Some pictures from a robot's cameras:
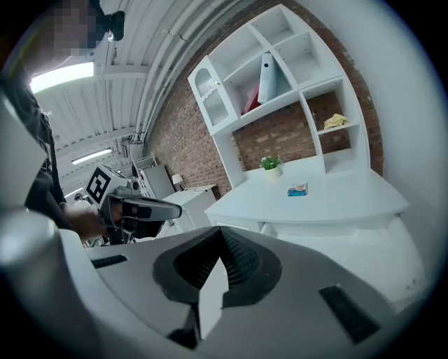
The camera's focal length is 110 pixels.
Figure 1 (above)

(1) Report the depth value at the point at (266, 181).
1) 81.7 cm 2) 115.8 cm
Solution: 1) 81.7 cm
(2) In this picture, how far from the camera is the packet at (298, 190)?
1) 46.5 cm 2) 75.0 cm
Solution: 1) 46.5 cm
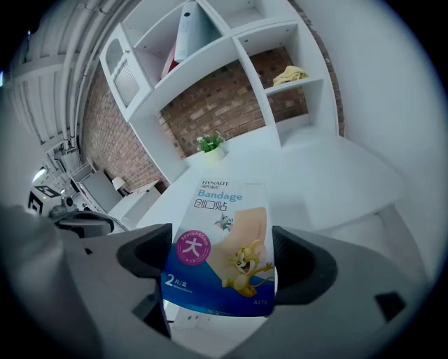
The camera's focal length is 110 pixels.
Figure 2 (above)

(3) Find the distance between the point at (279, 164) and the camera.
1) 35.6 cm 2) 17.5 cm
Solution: 1) 35.6 cm
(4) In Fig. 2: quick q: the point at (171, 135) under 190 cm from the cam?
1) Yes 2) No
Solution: 1) Yes
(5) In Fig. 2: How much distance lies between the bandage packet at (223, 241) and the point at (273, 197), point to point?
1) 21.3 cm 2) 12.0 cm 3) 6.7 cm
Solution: 1) 21.3 cm
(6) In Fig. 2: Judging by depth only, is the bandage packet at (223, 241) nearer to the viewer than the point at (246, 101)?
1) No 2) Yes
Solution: 2) Yes
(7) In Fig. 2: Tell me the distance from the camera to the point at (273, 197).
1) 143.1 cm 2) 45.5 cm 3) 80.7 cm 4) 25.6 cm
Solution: 4) 25.6 cm
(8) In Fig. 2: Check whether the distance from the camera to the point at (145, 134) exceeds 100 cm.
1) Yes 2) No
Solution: 2) No
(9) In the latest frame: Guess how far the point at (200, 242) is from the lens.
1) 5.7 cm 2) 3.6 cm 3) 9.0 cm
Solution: 3) 9.0 cm
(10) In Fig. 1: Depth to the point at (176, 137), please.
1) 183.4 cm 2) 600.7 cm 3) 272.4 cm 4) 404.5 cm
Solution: 1) 183.4 cm
